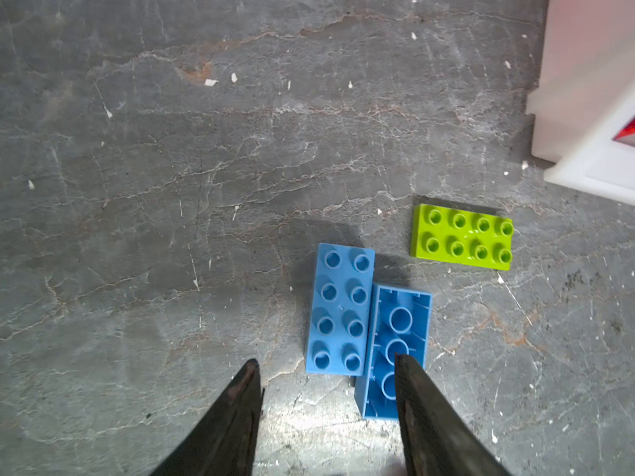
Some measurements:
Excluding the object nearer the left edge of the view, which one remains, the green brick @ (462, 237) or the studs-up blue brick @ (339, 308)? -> The green brick
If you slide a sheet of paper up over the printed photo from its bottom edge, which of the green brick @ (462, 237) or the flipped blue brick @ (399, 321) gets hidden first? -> The flipped blue brick
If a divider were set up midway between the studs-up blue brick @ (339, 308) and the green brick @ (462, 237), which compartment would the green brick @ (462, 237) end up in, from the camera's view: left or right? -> Right
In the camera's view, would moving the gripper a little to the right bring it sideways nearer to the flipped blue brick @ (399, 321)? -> Yes
